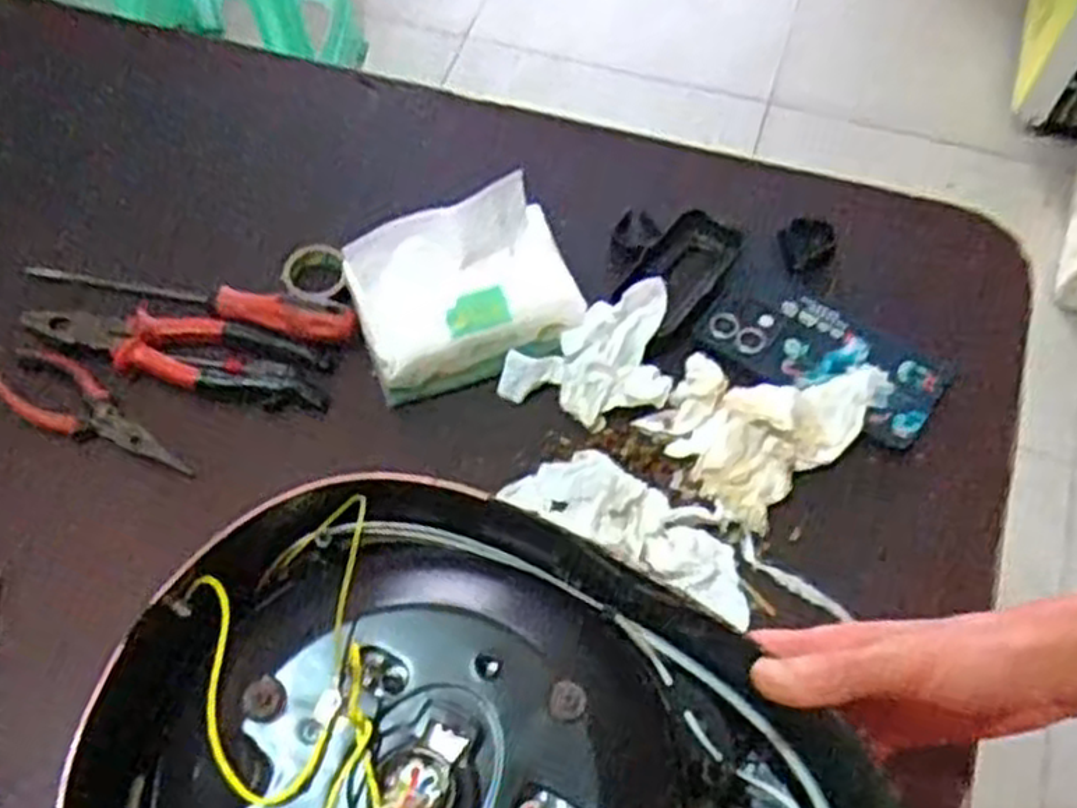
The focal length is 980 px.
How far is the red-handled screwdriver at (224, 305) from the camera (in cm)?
68.8
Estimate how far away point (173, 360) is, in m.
0.659
